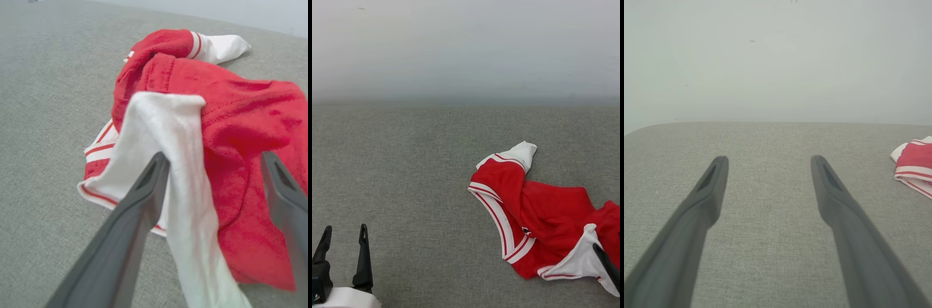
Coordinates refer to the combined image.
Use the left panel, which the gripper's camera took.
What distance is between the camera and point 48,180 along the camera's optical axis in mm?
236

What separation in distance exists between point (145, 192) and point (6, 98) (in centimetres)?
30.5

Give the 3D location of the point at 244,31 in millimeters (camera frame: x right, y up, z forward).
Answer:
(145, 203, 360)

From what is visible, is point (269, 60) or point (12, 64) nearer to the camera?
point (269, 60)

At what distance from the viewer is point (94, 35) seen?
404 millimetres

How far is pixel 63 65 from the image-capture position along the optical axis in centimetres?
34.9

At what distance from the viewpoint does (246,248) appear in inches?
4.85

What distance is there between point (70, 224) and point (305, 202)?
0.181 metres

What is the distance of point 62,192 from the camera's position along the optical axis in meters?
0.224

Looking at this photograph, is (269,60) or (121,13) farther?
(121,13)

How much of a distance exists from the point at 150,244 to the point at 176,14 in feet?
1.428

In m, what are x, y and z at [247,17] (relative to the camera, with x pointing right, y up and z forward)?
(0.219, 0.331, 0.521)

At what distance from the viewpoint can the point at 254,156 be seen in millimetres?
123

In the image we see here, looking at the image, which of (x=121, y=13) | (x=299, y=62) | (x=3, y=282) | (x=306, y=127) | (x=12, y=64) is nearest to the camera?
(x=306, y=127)

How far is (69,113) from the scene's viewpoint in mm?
281

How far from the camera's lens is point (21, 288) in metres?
0.188

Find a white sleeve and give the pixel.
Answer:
(175, 133)

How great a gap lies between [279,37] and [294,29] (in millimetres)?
196
